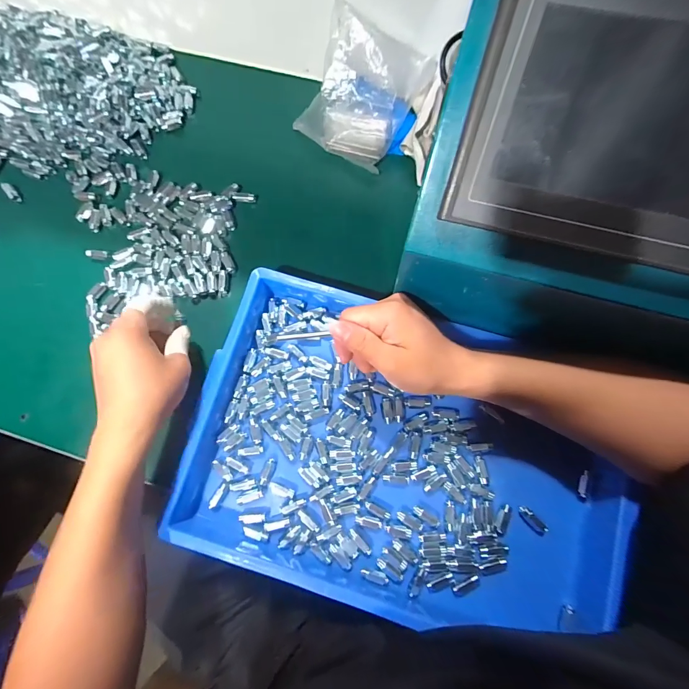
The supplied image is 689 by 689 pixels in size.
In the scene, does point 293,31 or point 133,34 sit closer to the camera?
point 293,31

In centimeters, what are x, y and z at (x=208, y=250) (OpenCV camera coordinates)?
(-17.3, -11.9, 43.9)

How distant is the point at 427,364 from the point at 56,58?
63.3cm

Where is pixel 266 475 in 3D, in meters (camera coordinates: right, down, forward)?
(-0.084, 0.142, 0.375)

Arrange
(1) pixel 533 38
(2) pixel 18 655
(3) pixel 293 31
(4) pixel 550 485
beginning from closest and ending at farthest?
(1) pixel 533 38 < (2) pixel 18 655 < (4) pixel 550 485 < (3) pixel 293 31

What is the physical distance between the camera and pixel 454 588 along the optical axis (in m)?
0.340

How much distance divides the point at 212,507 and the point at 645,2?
1.630 ft

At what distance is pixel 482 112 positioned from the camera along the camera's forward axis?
0.213m

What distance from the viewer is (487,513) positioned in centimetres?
35.4

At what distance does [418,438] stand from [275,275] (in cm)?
24.0

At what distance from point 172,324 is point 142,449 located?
0.139 metres

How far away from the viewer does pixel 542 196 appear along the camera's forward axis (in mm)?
219

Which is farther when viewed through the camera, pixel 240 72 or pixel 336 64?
pixel 240 72

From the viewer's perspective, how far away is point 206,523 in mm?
364

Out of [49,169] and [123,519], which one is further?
[49,169]

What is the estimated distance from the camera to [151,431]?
0.303 m

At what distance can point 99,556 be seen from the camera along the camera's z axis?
0.271 m

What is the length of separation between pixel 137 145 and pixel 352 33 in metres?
0.316

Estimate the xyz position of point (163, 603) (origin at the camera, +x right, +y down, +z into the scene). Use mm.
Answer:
(-243, 347, 465)

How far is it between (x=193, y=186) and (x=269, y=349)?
0.252 metres

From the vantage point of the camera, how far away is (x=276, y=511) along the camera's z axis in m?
0.370

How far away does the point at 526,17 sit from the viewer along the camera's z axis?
0.625 feet

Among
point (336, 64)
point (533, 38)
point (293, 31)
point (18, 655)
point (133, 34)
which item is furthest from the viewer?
point (133, 34)
